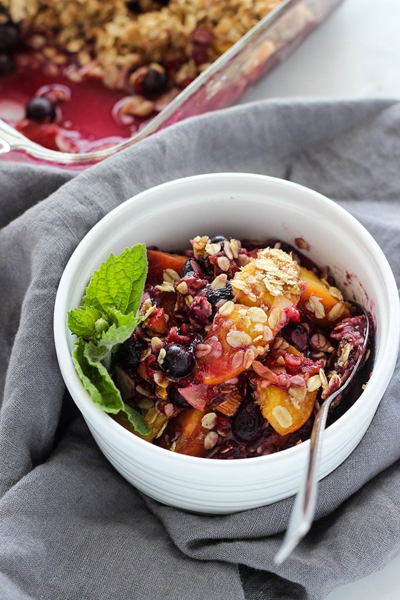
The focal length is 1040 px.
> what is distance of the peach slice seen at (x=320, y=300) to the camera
0.398 meters
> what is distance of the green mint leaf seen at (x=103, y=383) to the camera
0.362 meters
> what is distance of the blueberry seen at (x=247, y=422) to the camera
0.373 meters
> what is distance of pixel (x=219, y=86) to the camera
0.520 meters
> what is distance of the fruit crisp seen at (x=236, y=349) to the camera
0.369 meters
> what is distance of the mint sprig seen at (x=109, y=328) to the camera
0.364 meters
